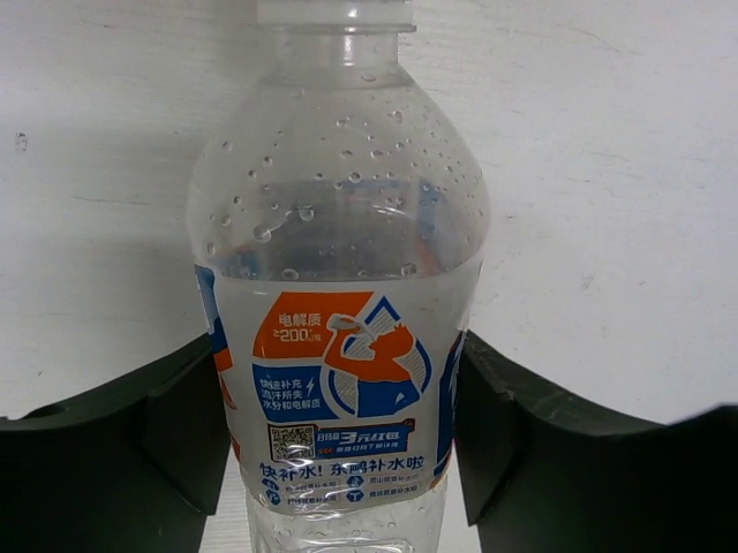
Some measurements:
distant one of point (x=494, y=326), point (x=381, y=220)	Point (x=494, y=326)
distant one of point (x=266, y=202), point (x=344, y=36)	Point (x=344, y=36)
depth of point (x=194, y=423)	102mm
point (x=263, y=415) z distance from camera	100mm
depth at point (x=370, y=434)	105mm
